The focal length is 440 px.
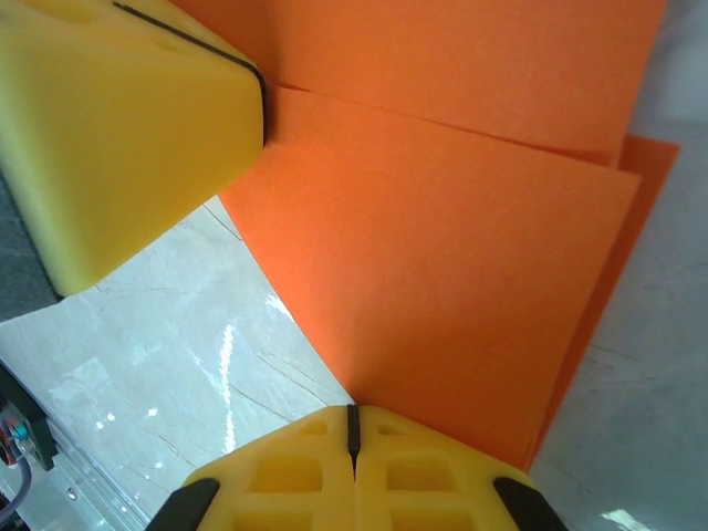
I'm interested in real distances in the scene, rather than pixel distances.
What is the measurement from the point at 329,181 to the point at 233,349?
0.204 feet

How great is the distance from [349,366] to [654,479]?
0.05m

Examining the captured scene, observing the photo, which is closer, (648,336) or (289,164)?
(648,336)

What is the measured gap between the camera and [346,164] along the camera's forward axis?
6.8 cm

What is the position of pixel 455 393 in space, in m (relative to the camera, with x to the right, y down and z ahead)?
(0.018, 0.021, 0.072)

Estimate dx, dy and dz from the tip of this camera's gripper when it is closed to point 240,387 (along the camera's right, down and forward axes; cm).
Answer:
(-3.2, -0.2, 2.8)

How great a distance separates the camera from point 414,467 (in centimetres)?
7.0

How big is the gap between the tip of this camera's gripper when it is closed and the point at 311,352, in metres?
0.02

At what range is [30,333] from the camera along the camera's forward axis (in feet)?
0.78

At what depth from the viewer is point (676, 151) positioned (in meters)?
0.04

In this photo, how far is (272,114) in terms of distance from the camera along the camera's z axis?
0.240ft

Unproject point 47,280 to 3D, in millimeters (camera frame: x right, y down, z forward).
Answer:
(-40, 2, 57)

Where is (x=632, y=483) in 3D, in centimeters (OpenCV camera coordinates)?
(4.1, 3.2, 6.3)

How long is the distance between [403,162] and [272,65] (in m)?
0.03

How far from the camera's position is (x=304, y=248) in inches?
3.16

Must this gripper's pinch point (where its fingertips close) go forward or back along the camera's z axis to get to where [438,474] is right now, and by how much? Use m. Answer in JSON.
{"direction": "back", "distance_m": 0.024}

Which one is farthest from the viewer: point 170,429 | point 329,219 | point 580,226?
point 170,429

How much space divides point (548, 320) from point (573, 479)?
0.03 m

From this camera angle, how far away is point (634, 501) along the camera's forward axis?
6.4 centimetres

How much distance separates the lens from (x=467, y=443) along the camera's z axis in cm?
7.4

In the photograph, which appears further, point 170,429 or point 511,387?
point 170,429

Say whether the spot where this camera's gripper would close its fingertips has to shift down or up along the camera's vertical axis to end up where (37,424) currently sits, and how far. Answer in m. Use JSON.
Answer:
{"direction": "down", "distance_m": 0.075}

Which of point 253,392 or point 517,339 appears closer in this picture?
point 517,339

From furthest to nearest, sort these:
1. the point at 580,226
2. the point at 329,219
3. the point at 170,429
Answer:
the point at 170,429, the point at 329,219, the point at 580,226

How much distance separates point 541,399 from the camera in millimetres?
63

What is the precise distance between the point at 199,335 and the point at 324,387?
0.149 ft

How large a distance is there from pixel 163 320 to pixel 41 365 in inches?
6.85
